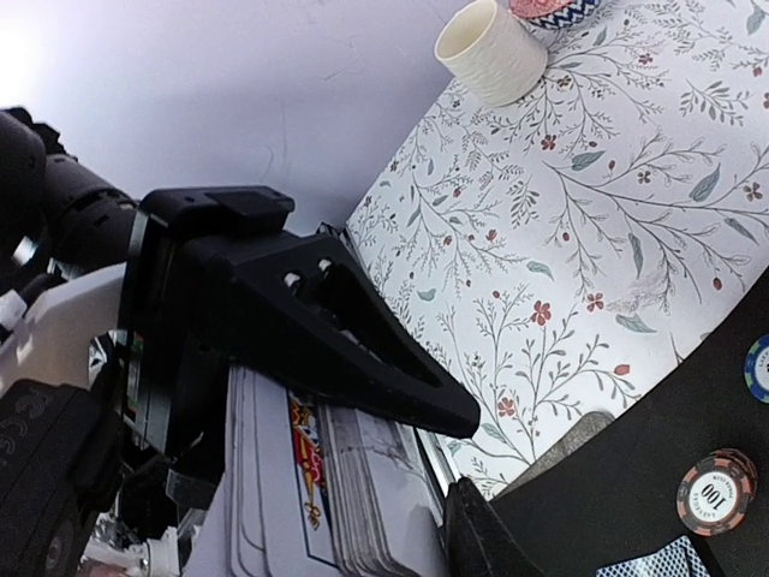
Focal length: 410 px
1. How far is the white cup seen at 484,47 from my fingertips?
38.7 cm
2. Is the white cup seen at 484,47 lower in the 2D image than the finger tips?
no
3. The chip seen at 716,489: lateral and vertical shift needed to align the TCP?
16.1 cm right, 6.2 cm down
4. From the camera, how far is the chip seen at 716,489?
13.8 cm
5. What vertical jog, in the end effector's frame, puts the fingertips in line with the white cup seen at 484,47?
15.0 cm up
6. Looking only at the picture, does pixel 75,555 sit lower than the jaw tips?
yes
